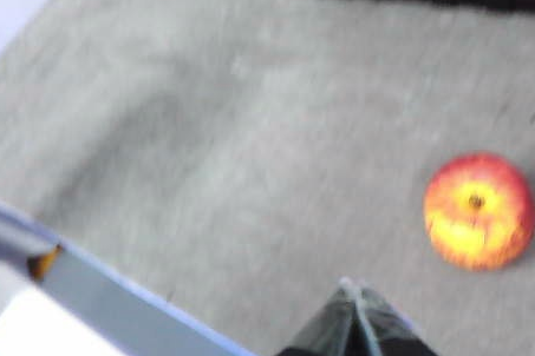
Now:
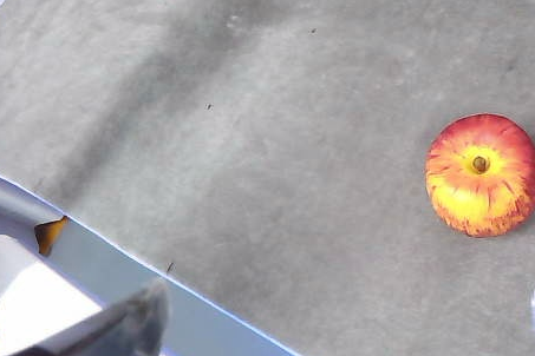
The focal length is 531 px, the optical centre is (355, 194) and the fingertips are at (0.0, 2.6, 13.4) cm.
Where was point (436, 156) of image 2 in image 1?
[434, 193]
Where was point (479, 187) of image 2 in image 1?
[476, 223]
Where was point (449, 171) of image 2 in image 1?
[446, 207]
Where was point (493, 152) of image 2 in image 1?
[488, 190]
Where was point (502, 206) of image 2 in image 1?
[497, 242]
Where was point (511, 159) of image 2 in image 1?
[506, 197]
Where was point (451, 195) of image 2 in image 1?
[448, 230]
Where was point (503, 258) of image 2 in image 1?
[499, 291]
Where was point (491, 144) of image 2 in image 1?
[487, 182]
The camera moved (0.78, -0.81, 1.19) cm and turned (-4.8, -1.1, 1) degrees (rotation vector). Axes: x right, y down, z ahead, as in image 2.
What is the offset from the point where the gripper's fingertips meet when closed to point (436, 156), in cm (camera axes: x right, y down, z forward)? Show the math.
Match in image 1: (434, 193)
Lens distortion: small
Without the rotation = (434, 193) rotated by (4.8, 1.1, -1) degrees = (444, 147)
Parallax in y = 147 - 156 = -9 px, too small to triangulate
Estimated depth ≈ 32.0 cm
Right of the camera = (x - centre x) * depth / focal length = (436 - 355) * 32.0 / 531 = 4.9 cm
Down from the camera = (y - centre y) * depth / focal length = (156 - 194) * 32.0 / 531 = -2.3 cm
From the fingertips = (right, down, depth) - fingertips = (4.9, -2.3, 32.0) - (0.0, 2.6, 13.4) = (4.9, -4.9, 18.6) cm
Between the fingers? no
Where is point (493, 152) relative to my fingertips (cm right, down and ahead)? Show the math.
Match in image 1: (488, 190)
Lens distortion: small, but the parallax is too slight for a reliable depth
Estimated depth ≈ 30.4 cm
Right of the camera = (x - centre x) * depth / focal length = (493 - 355) * 30.4 / 531 = 7.9 cm
Down from the camera = (y - centre y) * depth / focal length = (152 - 194) * 30.4 / 531 = -2.4 cm
From the fingertips = (right, down, depth) - fingertips = (7.9, -2.4, 30.4) - (0.0, 2.6, 13.4) = (7.9, -5.0, 17.0) cm
Between the fingers? no
